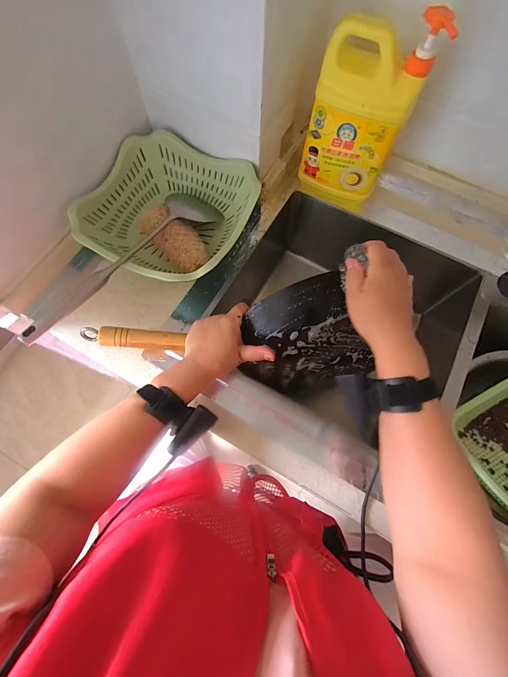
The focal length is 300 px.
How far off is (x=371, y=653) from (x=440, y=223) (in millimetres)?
671

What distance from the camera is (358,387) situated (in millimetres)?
336

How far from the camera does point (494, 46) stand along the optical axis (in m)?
0.414

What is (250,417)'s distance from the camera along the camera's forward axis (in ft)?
1.481

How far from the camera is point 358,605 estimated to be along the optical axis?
262mm

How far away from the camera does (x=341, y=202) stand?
57.9 cm

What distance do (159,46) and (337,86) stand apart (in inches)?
10.28

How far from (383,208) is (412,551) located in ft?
1.944

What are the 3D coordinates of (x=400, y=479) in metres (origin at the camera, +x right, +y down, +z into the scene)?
(0.149, 0.144, 0.304)

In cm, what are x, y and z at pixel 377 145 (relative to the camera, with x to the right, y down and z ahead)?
(19.1, -29.9, 45.6)

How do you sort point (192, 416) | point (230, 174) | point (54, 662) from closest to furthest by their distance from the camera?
point (54, 662) < point (192, 416) < point (230, 174)

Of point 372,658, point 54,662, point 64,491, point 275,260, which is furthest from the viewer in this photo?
point 275,260

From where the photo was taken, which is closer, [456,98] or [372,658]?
[372,658]

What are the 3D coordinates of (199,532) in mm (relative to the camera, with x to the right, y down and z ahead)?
(-52, 185, 285)

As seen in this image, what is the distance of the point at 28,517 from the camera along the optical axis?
25.8cm

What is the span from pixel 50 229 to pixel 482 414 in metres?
0.822

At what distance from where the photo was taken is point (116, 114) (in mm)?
465

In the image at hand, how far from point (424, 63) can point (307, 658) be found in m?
0.627

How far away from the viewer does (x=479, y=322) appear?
1.656ft

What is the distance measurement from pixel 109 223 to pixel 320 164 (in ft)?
1.248

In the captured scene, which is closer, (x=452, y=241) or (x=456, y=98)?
(x=456, y=98)

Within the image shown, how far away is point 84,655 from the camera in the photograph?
159 mm

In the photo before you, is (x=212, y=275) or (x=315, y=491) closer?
(x=315, y=491)
